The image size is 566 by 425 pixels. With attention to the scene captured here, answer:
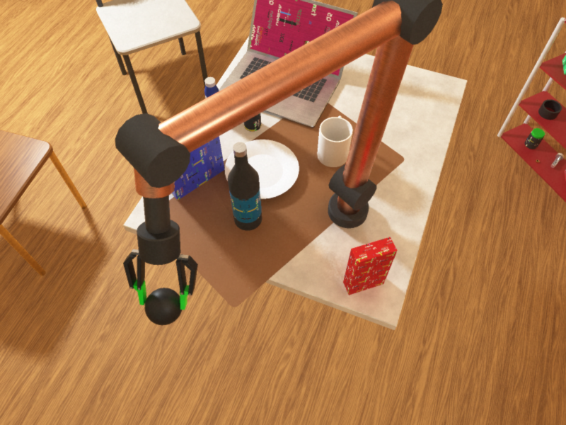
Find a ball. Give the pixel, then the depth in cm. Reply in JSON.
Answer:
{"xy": [163, 306], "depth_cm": 93.7}

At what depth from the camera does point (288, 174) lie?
1.422m

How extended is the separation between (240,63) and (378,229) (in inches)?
29.49

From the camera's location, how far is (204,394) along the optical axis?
199.8 cm

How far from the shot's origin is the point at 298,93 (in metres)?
1.592

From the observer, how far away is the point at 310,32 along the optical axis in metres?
1.595

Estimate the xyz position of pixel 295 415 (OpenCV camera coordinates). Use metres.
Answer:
(0.049, 0.796, 1.954)

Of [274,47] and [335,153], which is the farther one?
[274,47]

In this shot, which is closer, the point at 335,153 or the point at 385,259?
the point at 385,259

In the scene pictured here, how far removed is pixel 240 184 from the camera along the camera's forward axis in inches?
46.00

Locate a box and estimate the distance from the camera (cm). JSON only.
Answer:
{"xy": [369, 265], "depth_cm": 111.7}

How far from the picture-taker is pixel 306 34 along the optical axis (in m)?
1.601

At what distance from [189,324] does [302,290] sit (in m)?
1.056

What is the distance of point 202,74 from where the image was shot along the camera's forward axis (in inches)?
108.85

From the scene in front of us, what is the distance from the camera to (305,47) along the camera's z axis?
822 millimetres

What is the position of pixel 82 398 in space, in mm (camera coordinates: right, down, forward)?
(-802, 742, 1990)

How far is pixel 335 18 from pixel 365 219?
65.7 centimetres

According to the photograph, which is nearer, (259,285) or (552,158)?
(259,285)

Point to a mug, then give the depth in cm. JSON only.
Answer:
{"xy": [334, 149], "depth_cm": 138.2}

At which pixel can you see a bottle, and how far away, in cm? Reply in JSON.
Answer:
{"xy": [245, 190], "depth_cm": 117.8}

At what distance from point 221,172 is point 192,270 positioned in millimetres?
578
